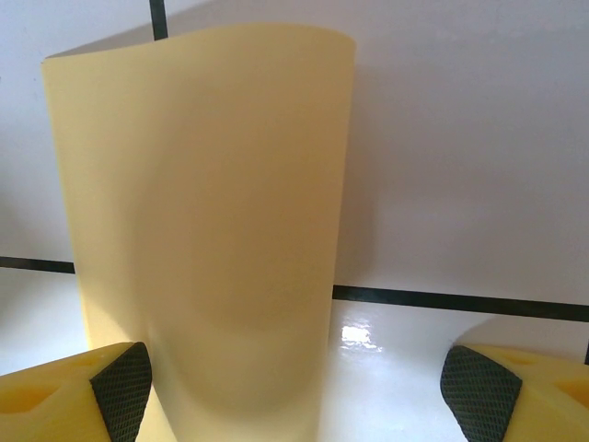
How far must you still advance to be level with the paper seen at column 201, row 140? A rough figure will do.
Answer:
2 cm
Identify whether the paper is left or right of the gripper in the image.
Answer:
left
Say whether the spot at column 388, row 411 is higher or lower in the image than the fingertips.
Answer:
lower
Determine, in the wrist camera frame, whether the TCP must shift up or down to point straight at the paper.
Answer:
up
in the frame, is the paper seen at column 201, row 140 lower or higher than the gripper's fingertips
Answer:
higher
